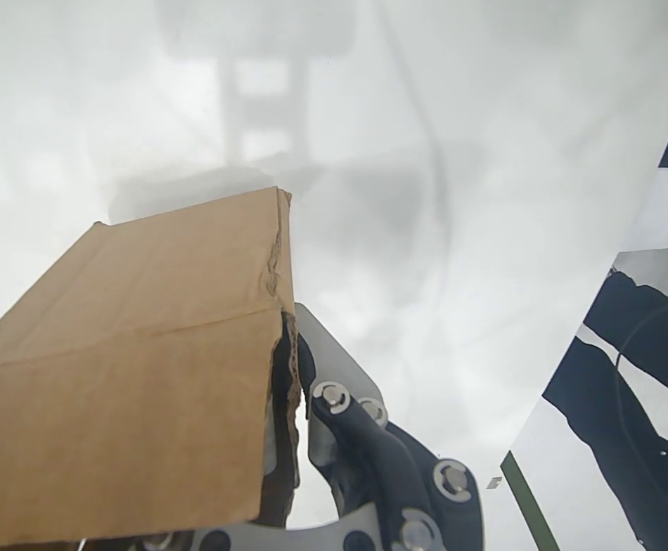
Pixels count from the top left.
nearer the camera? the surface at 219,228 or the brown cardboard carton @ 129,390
Pretty sure it's the brown cardboard carton @ 129,390.
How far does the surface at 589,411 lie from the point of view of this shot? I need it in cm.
Roughly 75.6 cm.
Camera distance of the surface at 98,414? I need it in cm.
I'd estimate 5.7 cm.
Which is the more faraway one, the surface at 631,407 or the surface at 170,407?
The surface at 631,407 is further away.
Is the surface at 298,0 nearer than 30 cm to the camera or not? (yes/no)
Yes
